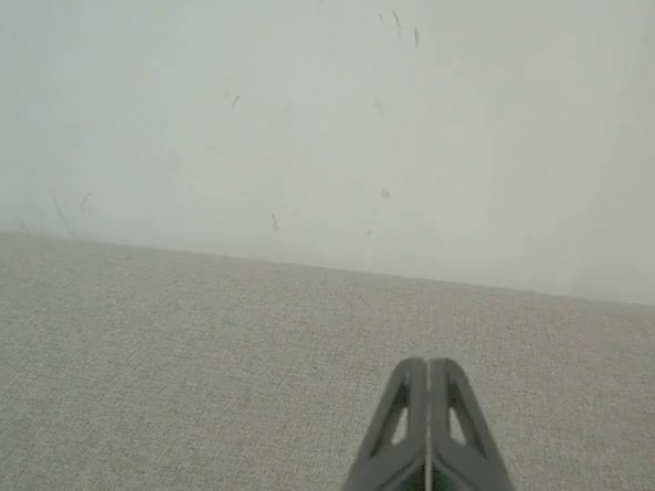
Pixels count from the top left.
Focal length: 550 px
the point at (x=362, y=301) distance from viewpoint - 434 millimeters
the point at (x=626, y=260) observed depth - 527 millimeters
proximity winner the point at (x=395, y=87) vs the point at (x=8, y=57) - the point at (x=395, y=87)
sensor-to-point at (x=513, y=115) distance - 516 millimeters
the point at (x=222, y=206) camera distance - 657 millimeters
